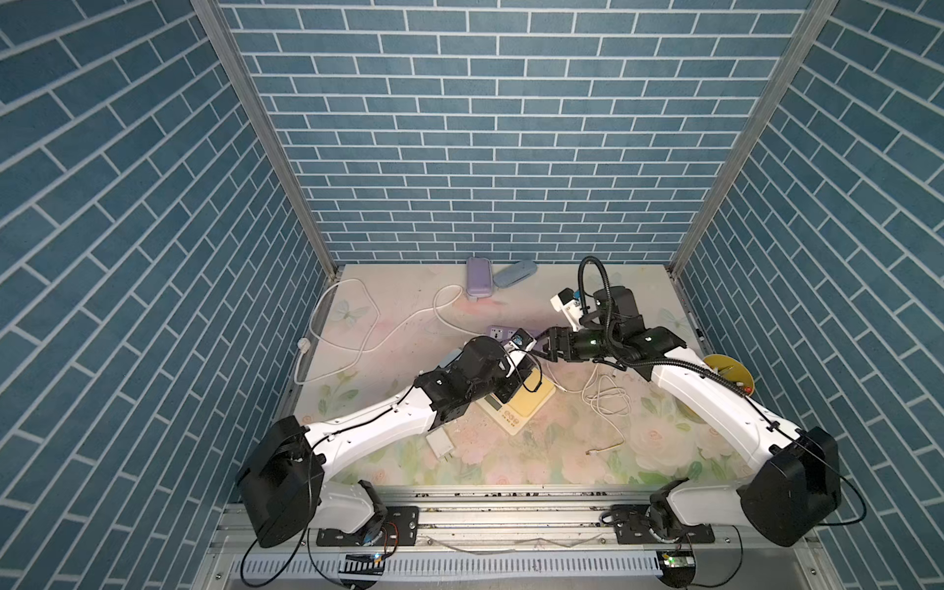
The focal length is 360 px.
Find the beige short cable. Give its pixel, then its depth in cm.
(619, 444), 86.0 cm
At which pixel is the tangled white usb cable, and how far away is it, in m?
(609, 398), 0.931 m
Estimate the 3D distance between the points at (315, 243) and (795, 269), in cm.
129.2
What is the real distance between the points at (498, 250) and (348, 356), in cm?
57.4
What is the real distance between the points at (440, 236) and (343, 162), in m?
0.347
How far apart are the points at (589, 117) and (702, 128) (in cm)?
29.5
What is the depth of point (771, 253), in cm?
85.7
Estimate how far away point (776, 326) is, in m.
0.842
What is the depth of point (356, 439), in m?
0.468
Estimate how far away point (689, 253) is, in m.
1.202
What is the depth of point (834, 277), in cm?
70.2
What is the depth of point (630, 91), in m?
0.842
